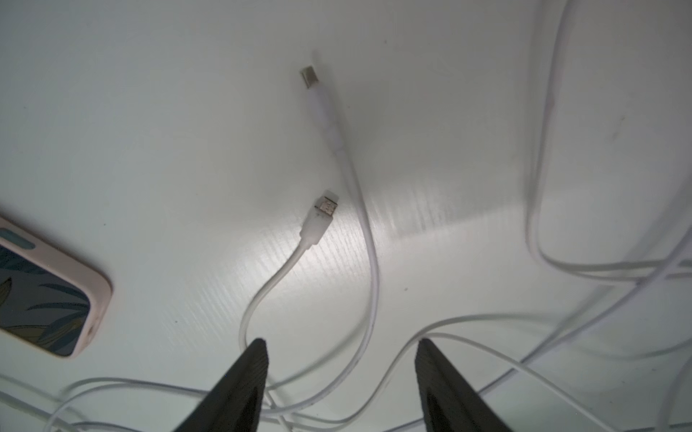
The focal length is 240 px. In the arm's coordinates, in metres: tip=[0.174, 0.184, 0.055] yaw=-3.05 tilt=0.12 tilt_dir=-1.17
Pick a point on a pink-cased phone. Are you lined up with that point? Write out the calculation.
Pink-cased phone: at (54, 294)
Spot straight below the gripper: (345, 274)
Error right in the image: about -0.173 m
Error up in the image: about -0.013 m
Image right, in the arm's axes = (cos(yaw), sin(yaw)) = (cos(-3.05), sin(-3.05)) = (-0.996, -0.091)
Image up, in the arm's axes = (-sin(yaw), cos(yaw)) = (0.091, -0.996)
Move = error right * image right + error up * image up = -0.173 * (-0.996, -0.091) + (-0.013) * (0.091, -0.996) = (0.171, 0.029) m
Target = tip + move = (0.174, 0.184) + (0.171, 0.029) = (0.345, 0.213) m
Distance to move = sqrt(0.171^2 + 0.029^2) = 0.173 m
Lined up (within 0.02 m)? 0.173 >= 0.02, so no
